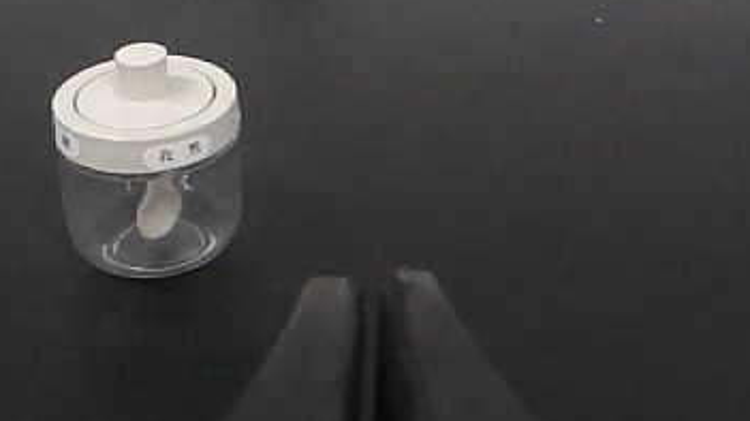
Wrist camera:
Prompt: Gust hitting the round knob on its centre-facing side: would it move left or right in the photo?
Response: Left.

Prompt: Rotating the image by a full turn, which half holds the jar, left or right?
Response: Left.

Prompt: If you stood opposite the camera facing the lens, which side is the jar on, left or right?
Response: Right.

